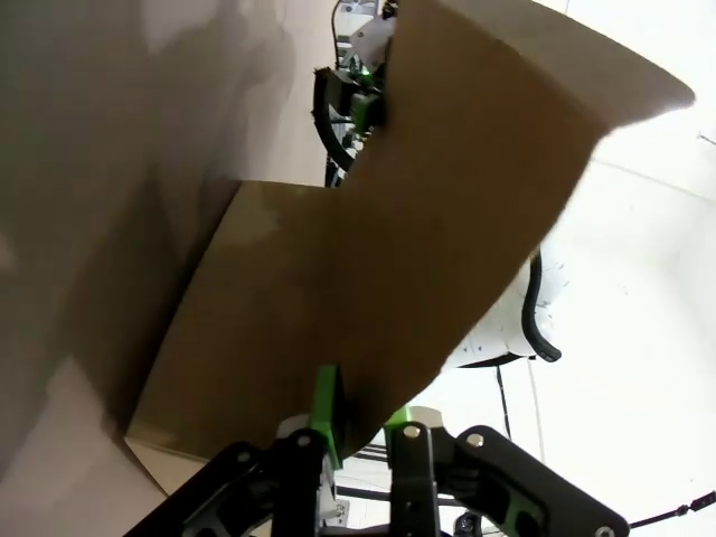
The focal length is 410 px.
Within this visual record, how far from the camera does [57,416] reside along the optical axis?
0.13 meters

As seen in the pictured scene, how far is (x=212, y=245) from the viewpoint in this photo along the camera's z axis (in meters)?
0.26

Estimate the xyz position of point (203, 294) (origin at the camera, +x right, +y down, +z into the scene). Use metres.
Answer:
(-0.094, 0.013, 0.231)

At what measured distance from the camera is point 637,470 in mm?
2587

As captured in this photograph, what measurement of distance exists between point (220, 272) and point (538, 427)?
10.582ft

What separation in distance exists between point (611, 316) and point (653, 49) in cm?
279.3

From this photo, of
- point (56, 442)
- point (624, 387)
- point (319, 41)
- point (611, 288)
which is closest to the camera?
point (56, 442)

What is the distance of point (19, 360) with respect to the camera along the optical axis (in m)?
0.10

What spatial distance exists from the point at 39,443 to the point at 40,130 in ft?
0.38

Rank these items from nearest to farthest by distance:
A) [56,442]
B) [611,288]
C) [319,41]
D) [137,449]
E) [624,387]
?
1. [56,442]
2. [137,449]
3. [319,41]
4. [624,387]
5. [611,288]

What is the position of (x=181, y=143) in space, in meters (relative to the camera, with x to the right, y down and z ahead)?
(-0.102, -0.074, 0.208)

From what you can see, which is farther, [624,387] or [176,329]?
[624,387]

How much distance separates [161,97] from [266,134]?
201 millimetres

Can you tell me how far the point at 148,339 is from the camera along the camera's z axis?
0.21 m

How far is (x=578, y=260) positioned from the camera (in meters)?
4.06

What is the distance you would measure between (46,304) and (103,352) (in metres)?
0.05

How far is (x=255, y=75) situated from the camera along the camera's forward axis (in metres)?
0.30

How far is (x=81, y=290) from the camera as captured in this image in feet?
0.46

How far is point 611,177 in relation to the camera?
366.7cm

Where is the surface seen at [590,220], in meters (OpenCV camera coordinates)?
(2.611, -0.599, 4.049)

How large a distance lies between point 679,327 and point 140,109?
200.89 inches

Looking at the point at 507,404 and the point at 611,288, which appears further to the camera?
the point at 611,288

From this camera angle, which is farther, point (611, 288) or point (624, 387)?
point (611, 288)
